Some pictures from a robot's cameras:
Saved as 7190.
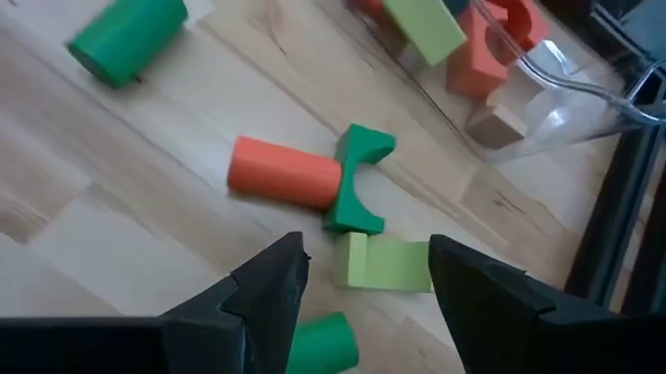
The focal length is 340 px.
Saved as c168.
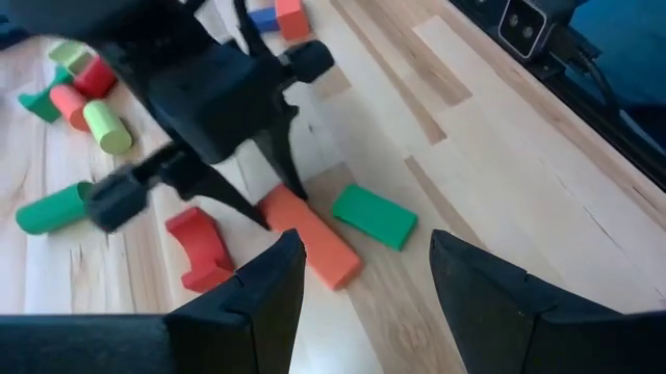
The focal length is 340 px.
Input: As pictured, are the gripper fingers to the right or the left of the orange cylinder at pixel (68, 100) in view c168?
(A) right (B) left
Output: A
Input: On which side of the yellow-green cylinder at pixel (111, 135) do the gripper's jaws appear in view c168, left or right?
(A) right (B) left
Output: A
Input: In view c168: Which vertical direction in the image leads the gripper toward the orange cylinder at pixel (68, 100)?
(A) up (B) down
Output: A
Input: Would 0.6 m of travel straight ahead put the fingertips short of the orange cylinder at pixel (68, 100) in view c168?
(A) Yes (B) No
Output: B
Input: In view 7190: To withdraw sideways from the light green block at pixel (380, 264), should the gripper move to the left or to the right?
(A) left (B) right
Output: A
